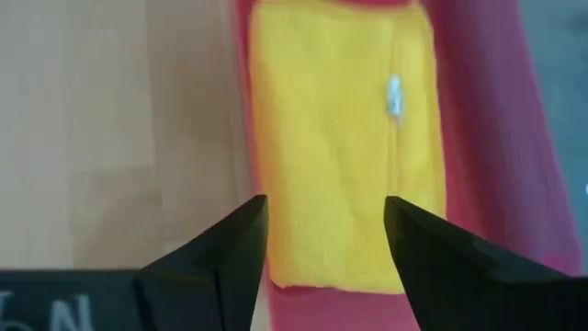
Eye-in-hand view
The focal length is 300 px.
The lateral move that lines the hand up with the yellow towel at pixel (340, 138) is 0.013 metres to the right.
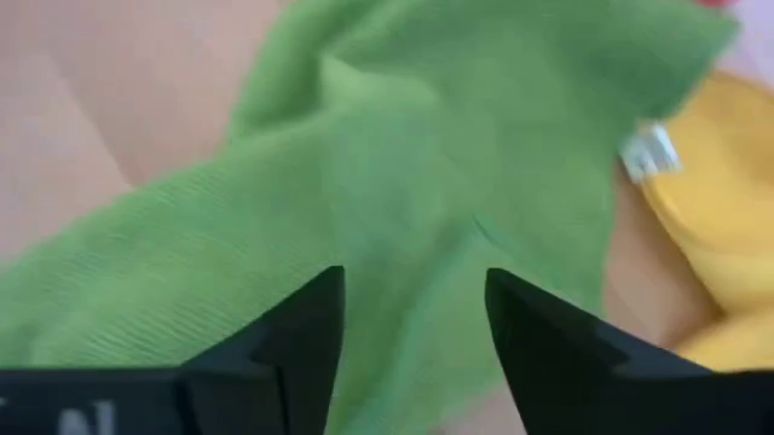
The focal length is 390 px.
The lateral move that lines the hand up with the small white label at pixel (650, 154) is 0.105 metres to the right.
